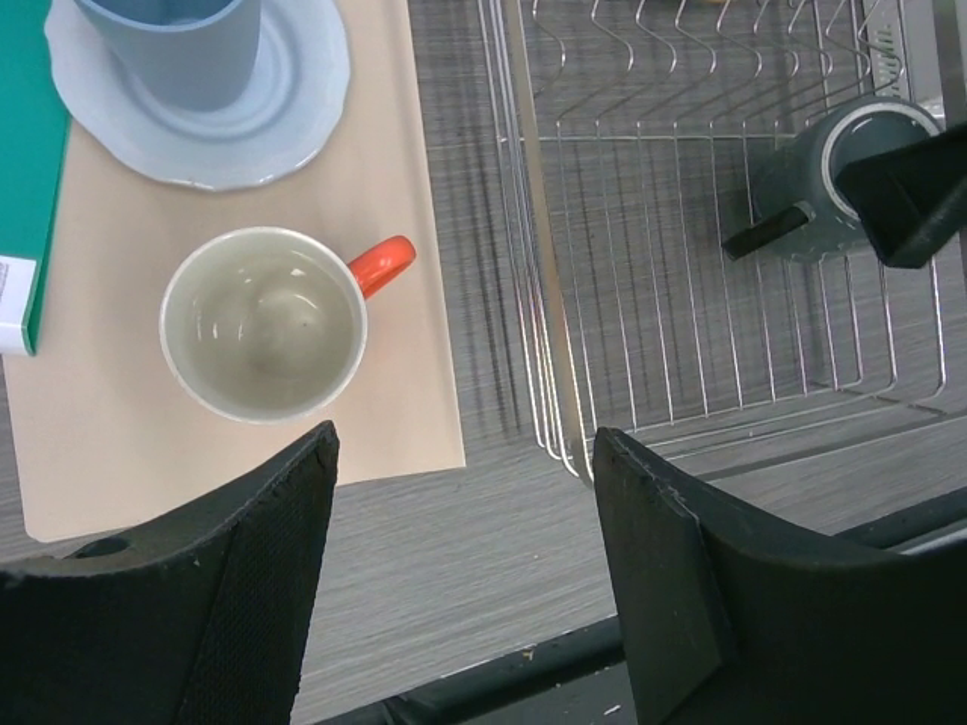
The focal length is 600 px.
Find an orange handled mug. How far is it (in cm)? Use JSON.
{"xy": [263, 325], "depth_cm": 33.4}
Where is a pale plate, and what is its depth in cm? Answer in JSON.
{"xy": [244, 144], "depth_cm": 32.3}
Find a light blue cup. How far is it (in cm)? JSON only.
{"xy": [189, 49], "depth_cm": 24.1}
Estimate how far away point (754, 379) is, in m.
0.452
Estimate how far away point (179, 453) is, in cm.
32.3
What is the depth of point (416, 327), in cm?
35.4
